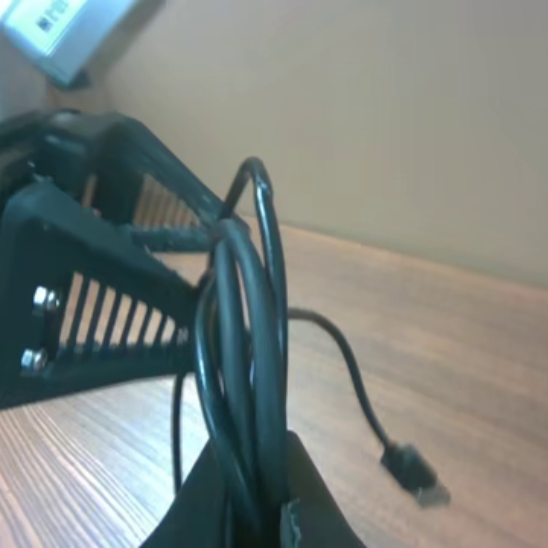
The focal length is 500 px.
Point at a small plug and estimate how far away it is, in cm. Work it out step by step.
Pixel: (404, 461)
Opposite edges: (390, 446), (440, 505)
Size in the image = sqrt((440 - 390)^2 + (505 - 446)^2) = 77 px
Actual size: about 7.0 cm
Depth = focal length * actual size / size in the image = 500 * 7.0 / 77 = 45.5 cm
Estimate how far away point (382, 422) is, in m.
0.533
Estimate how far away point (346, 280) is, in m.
0.742
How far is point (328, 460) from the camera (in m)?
0.509
